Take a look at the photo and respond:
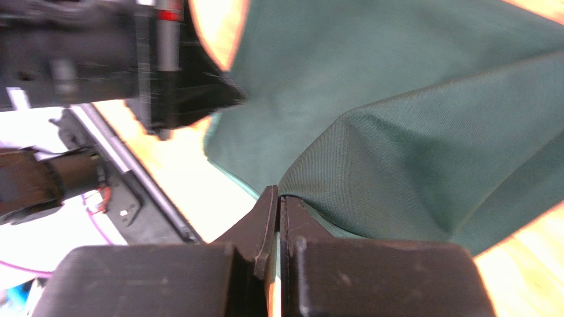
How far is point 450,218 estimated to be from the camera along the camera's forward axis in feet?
0.649

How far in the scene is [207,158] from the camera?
1.065 feet

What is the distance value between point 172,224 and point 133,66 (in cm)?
28.3

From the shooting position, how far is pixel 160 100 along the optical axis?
17.9 centimetres

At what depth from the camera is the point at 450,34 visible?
0.604ft

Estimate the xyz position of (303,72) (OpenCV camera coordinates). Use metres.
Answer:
(0.022, -0.072, 0.241)

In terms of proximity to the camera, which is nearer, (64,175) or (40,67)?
(40,67)

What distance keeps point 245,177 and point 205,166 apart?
55 mm

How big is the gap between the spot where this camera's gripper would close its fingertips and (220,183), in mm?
188

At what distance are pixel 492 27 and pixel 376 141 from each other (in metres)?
0.100

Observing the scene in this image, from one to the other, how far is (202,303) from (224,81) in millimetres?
220

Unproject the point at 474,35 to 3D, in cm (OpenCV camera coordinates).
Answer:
(12.5, -7.8, 17.9)

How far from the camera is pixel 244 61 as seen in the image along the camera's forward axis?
0.869 ft

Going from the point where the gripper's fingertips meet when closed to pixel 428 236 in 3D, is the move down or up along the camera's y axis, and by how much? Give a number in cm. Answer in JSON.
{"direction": "down", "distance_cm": 3.6}

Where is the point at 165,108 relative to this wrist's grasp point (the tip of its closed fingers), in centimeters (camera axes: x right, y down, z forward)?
(-7.3, -4.9, 3.4)

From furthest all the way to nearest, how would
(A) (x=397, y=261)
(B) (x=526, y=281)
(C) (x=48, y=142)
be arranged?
(C) (x=48, y=142)
(B) (x=526, y=281)
(A) (x=397, y=261)

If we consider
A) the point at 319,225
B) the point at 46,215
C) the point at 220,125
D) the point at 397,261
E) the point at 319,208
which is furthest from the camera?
the point at 46,215

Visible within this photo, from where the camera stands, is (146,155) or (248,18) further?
(146,155)

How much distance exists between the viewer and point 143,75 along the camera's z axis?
160mm

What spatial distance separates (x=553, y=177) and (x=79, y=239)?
0.681 meters

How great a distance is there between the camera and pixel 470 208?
0.634ft

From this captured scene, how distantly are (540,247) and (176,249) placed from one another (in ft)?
0.840

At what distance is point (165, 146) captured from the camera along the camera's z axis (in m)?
0.355

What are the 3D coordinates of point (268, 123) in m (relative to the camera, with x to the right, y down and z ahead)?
(-0.009, -0.033, 0.272)

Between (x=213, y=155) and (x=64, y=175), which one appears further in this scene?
(x=64, y=175)

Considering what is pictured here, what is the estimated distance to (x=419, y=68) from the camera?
19.9 cm

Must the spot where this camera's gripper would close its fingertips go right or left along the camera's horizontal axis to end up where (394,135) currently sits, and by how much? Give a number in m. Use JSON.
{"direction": "right", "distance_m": 0.073}
